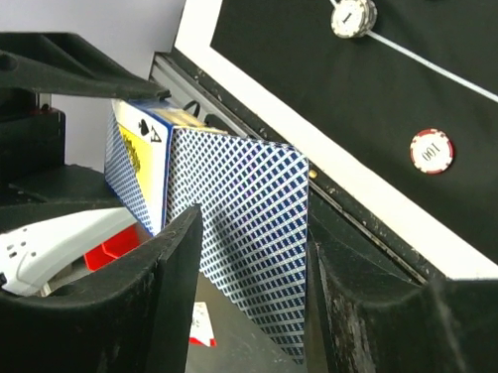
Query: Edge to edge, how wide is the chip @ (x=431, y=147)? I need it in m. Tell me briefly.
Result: Best guess: 0.040 m.
